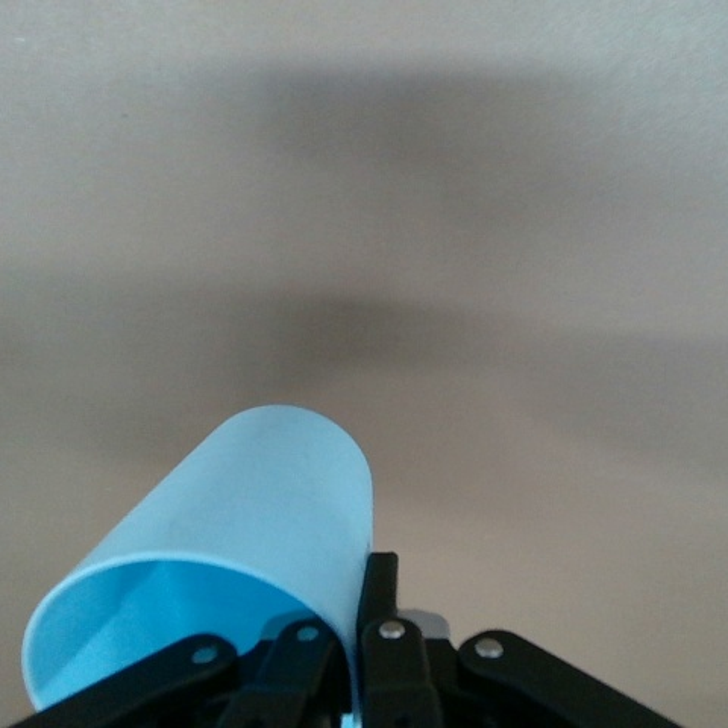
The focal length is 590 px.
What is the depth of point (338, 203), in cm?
28.5
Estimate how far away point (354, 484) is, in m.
0.171
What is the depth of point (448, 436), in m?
0.330
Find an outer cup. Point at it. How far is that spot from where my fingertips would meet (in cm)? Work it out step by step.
Where the fingertips would meet: at (365, 580), depth ≈ 16.4 cm
Outer cup: at (254, 537), depth ≈ 12.6 cm
Forward = object depth - fingertip depth = 12.6 - 16.4 = -3.8 cm
Right of the fingertips ≈ -2.2 cm
Down from the fingertips ≈ -2.3 cm
Distance = sqrt(forward^2 + right^2 + down^2) = sqrt((-3.8)^2 + (-2.2)^2 + (-2.3)^2) = 5.0 cm
